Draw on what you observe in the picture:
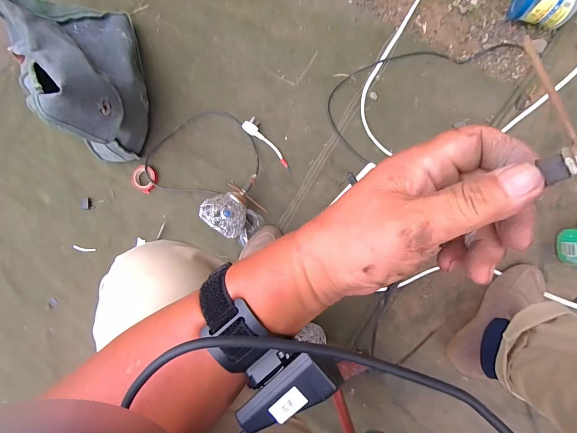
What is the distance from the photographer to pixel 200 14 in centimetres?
77.9

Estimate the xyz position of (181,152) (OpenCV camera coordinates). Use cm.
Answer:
(-26.3, -15.6, 75.9)

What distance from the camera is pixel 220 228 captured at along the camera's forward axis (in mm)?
649

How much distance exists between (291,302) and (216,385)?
0.254ft

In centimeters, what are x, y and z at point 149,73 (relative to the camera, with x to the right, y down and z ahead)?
(-34.8, -35.7, 77.9)

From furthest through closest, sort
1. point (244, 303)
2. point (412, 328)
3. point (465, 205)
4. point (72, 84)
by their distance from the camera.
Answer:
point (412, 328) > point (72, 84) > point (244, 303) > point (465, 205)

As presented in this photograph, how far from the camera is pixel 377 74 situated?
712mm

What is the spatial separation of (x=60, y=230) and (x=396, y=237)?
35.64 inches

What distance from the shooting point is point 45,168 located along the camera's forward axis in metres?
0.804

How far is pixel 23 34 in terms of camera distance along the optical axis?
0.528m

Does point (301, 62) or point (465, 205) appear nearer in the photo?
point (465, 205)

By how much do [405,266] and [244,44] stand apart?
768 millimetres

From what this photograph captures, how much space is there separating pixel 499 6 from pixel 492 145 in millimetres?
772

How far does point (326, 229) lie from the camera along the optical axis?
17.9 centimetres

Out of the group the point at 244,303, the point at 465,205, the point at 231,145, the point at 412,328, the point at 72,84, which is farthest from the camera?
the point at 231,145

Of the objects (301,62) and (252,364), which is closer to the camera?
(252,364)

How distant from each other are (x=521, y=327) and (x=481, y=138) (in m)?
0.453

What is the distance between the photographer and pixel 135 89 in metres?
0.686

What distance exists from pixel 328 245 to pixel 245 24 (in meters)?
0.774

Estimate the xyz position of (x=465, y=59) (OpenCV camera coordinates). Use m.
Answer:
(0.396, -0.351, 0.694)

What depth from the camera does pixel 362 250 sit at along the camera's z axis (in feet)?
0.526

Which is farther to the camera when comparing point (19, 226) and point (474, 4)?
point (19, 226)

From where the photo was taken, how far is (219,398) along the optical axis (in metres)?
0.213
